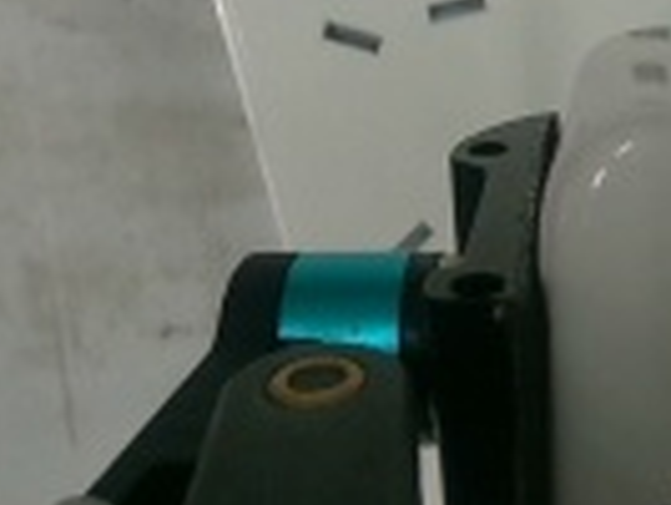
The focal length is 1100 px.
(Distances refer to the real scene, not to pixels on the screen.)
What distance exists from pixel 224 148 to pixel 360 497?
121 millimetres

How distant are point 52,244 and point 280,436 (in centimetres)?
12.2

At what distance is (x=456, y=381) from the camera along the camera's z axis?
3.38 inches

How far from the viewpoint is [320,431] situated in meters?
0.074

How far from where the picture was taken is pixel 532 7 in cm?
14.3

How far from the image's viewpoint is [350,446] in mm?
72

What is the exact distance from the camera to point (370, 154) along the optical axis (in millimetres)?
149

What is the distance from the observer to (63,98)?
186 millimetres

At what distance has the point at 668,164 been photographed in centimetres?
8.0

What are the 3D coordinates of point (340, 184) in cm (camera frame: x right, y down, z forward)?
(0.1, -0.9, 15.0)

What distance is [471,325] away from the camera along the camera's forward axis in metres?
0.084

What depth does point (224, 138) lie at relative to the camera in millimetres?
182

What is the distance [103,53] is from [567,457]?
119 millimetres

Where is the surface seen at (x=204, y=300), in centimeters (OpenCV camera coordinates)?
(-1.9, 0.8, 18.6)

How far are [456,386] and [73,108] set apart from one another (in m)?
0.116

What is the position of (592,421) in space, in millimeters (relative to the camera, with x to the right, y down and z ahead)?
(21, 14, 87)
